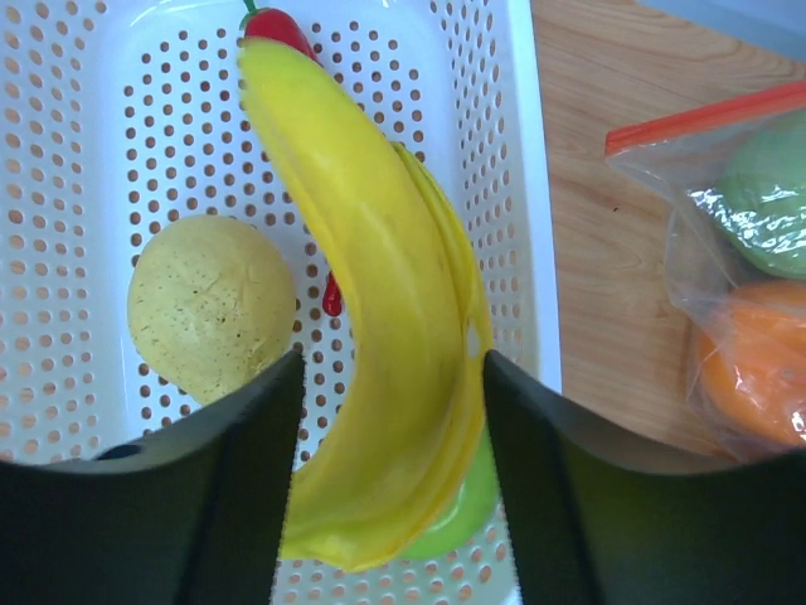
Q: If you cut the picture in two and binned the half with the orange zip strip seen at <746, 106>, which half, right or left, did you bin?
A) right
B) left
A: A
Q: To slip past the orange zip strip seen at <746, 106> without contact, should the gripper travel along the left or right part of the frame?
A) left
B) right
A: A
